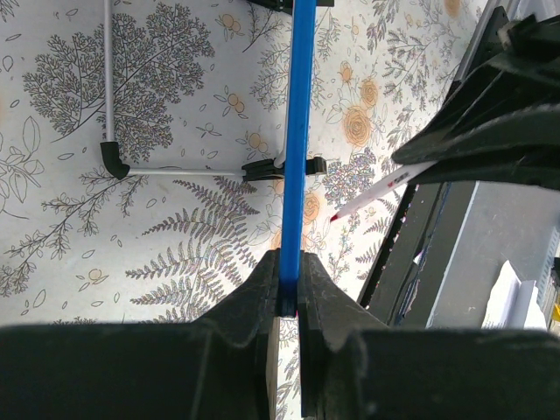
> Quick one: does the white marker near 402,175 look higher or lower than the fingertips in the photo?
Higher
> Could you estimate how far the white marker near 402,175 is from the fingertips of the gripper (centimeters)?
Approx. 12.4 centimeters
